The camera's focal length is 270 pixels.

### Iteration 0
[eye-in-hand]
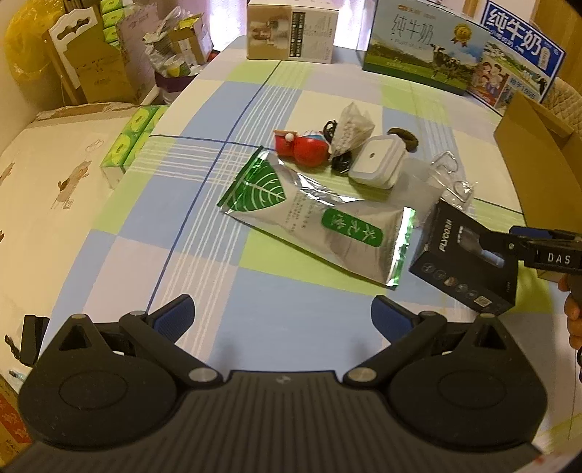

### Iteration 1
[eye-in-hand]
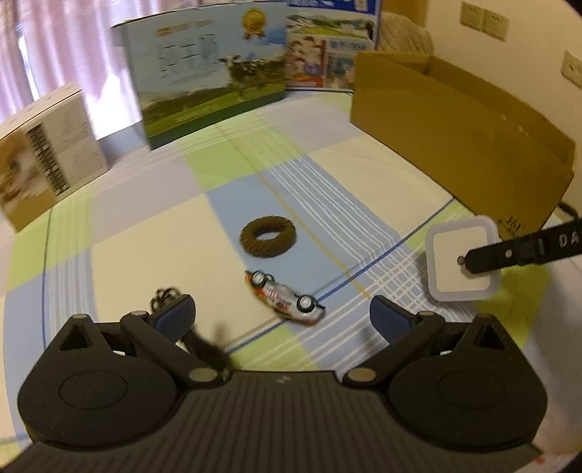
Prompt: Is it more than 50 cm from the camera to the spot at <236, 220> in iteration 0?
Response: nope

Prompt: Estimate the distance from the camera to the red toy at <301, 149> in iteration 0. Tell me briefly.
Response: Looks like 31 cm.

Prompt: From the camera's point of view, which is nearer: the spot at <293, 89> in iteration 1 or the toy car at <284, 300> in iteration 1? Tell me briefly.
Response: the toy car at <284, 300> in iteration 1

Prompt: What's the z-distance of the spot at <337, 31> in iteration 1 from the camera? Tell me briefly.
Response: Roughly 42 cm from the viewpoint.

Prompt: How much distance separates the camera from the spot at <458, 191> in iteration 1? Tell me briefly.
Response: 29 cm from the camera.

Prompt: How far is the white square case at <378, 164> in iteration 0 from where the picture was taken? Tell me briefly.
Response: Maybe 28 cm.

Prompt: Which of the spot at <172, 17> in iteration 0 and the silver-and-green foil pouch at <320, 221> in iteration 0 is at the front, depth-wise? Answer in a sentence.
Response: The silver-and-green foil pouch at <320, 221> in iteration 0 is closest.

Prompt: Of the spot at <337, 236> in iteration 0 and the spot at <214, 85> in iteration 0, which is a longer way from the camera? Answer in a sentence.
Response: The spot at <214, 85> in iteration 0 is deeper.

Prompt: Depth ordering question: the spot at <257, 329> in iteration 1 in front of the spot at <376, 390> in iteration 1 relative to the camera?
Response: nope

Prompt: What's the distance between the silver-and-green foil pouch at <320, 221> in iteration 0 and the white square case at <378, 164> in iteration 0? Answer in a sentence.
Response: The distance is about 10 cm.

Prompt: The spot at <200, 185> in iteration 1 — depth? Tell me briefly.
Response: About 31 cm from the camera.

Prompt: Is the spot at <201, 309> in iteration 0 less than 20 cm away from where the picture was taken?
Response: nope

